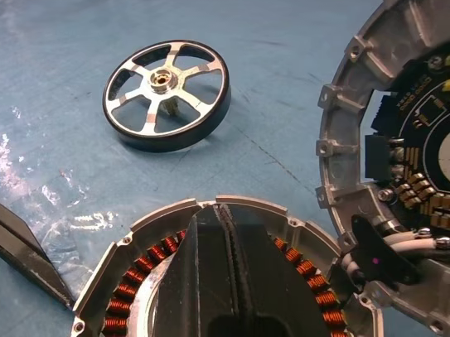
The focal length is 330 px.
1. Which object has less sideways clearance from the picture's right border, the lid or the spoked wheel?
The lid
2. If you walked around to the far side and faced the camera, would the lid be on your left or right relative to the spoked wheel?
Left
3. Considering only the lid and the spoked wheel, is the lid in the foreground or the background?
The foreground
